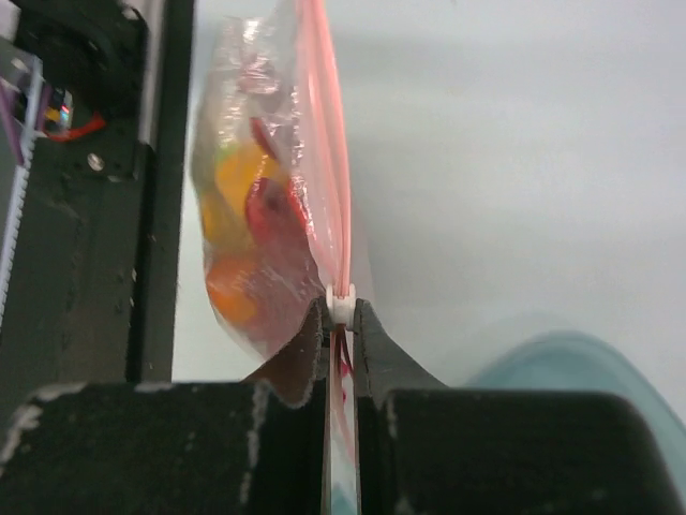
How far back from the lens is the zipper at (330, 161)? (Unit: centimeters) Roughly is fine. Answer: 14 cm
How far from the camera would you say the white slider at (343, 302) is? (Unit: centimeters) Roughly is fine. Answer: 13 cm
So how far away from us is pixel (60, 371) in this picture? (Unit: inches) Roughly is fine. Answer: 15 in
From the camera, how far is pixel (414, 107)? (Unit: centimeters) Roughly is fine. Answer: 50 cm
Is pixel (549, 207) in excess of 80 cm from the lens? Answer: no
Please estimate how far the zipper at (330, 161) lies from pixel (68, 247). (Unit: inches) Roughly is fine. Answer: 15 in
